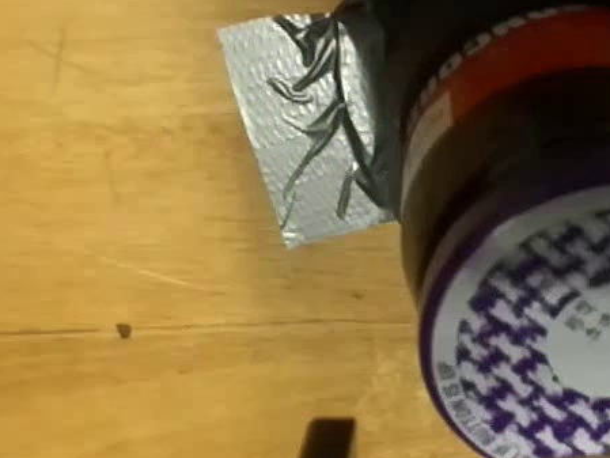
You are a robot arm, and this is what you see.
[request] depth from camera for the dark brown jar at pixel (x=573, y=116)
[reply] 16.2cm
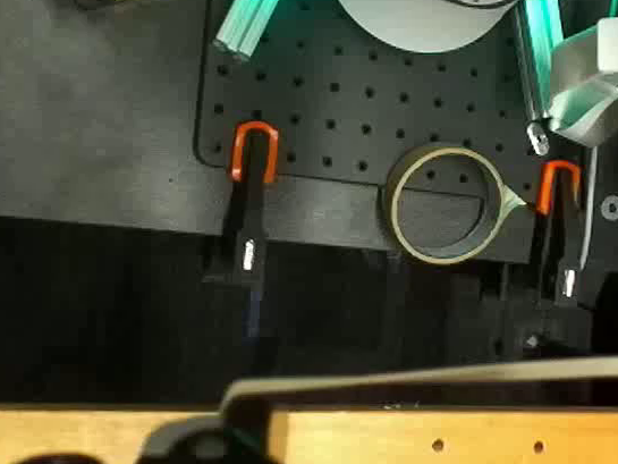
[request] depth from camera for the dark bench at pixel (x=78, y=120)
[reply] 53.5cm
